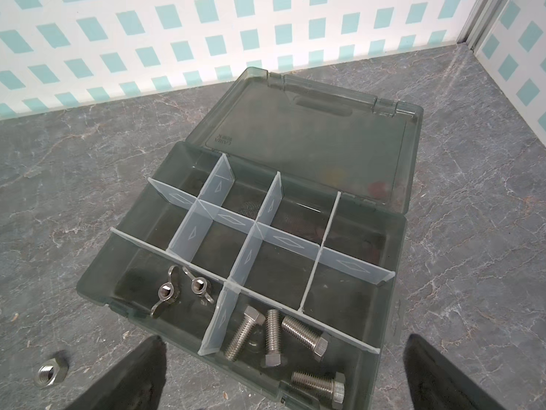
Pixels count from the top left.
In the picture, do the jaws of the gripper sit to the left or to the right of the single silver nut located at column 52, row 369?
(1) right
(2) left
(1)
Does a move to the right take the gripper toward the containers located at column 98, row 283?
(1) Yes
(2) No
(2)
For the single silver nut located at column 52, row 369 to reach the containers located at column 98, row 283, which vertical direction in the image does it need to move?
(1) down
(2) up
(2)
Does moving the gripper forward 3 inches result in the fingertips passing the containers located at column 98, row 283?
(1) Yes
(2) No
(2)
